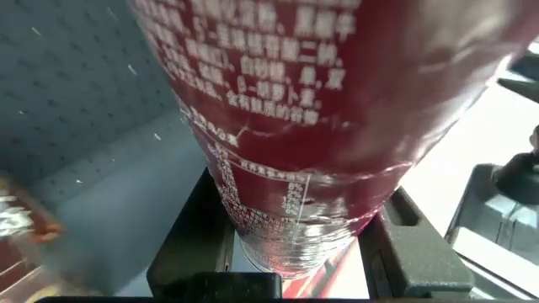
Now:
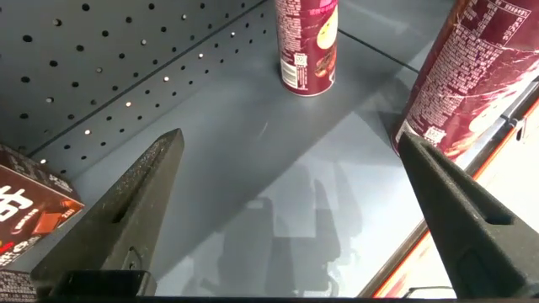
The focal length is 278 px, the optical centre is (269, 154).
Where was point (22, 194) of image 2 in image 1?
[23, 214]
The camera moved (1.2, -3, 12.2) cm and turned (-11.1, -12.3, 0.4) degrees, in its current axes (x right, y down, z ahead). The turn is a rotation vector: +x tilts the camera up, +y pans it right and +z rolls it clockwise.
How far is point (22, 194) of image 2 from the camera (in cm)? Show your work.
Same point in image 1: (23, 214)
Lens distortion: small
With the camera's turn undone = (23, 214) rotated by (11.1, 12.3, -0.4) degrees = (117, 156)
Shift in x = 117 - 22 = 95 px
Pixels from centre = 117 - 269 = -152 px
Depth = (focal length * move right - pixels from centre * move ahead) / shift = (278 * 1.2 - (-152) * 12.2) / 95 = (333.6 - (-1854.4)) / 95 = 2188 / 95 = 23.0 cm
